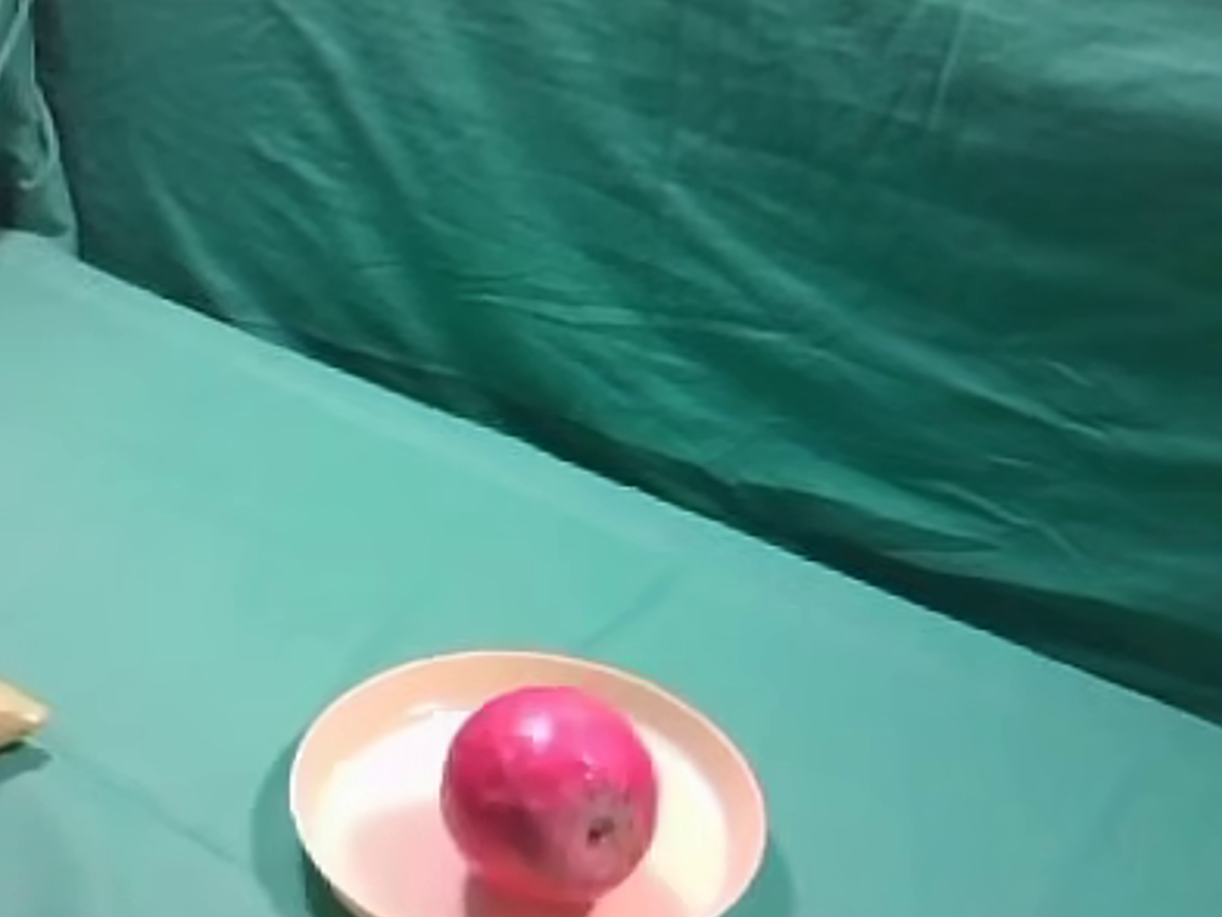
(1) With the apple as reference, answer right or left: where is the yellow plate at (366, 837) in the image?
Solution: Left
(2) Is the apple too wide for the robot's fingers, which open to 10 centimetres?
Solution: Nope
